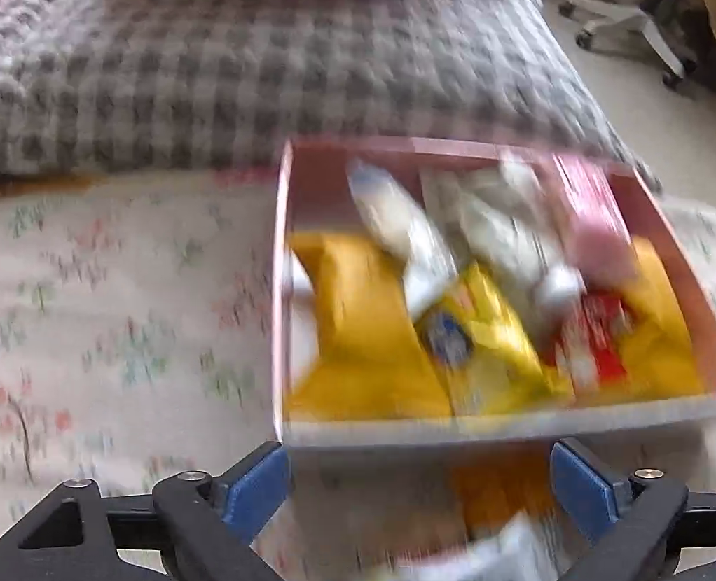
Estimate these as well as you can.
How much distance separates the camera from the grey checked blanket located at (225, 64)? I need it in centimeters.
33.5 centimeters

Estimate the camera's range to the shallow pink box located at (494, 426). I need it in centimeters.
20.7 centimeters

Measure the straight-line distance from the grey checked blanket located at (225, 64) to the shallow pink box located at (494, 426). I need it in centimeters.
29.2 centimeters

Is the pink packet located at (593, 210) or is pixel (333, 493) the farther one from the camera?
The pink packet located at (593, 210)

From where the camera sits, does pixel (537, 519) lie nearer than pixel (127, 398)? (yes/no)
Yes

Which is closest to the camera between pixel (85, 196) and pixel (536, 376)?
Pixel (536, 376)

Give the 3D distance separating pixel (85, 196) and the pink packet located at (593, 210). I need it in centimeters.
32.8 centimeters

